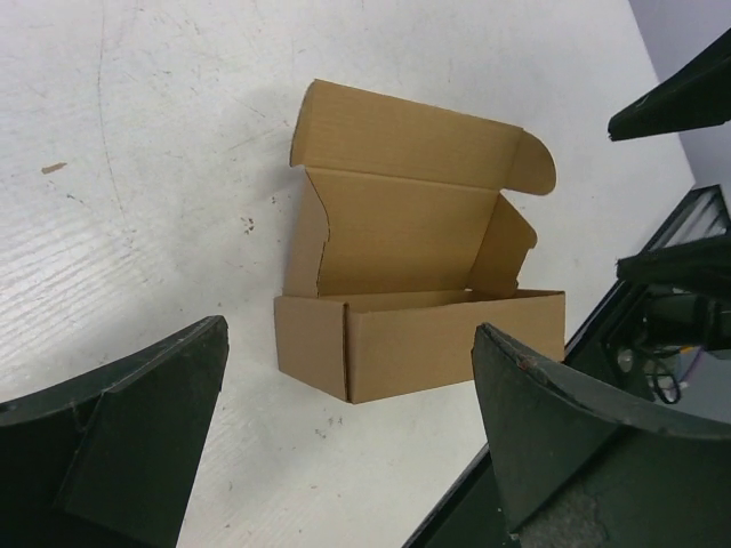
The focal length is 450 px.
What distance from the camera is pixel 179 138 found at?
11.07 inches

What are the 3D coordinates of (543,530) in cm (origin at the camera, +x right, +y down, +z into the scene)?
(3.6, 5.0, 8.9)

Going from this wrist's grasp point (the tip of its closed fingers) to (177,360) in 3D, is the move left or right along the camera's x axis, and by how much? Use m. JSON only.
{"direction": "left", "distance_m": 0.041}

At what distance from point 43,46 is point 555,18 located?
0.502 meters

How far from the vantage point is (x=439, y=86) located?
1.318 feet

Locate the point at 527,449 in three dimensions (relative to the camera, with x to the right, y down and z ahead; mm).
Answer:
(36, 37, 98)

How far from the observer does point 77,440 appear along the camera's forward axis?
73mm

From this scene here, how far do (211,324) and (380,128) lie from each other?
7.43 inches

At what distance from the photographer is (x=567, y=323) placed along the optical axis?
0.468 meters

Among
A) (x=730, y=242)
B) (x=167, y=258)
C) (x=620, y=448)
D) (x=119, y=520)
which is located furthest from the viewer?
(x=167, y=258)

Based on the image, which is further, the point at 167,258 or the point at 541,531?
the point at 167,258

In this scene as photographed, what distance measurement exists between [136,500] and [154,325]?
0.622 feet

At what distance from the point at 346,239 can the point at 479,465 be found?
23.4 centimetres

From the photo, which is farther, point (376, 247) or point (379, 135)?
point (376, 247)

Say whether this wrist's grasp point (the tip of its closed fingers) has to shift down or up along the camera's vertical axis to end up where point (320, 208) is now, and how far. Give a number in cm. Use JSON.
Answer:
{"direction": "up", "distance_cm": 5.8}

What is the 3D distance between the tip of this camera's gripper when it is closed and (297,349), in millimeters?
132

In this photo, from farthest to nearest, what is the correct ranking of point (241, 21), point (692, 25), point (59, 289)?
1. point (692, 25)
2. point (241, 21)
3. point (59, 289)

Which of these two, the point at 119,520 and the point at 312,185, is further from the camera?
the point at 312,185

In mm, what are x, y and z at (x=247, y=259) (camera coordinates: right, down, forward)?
(-77, -13, 297)

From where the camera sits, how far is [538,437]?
9.2cm

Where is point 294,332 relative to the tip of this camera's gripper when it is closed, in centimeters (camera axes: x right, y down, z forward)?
(-3.7, 1.6, 12.6)

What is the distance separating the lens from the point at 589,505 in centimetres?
7.1

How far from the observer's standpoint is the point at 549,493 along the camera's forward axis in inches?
3.37

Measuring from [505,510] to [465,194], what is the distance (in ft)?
0.872

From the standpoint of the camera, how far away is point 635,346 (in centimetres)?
51.6

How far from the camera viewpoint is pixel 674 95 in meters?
0.227

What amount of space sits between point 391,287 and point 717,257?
0.208 metres
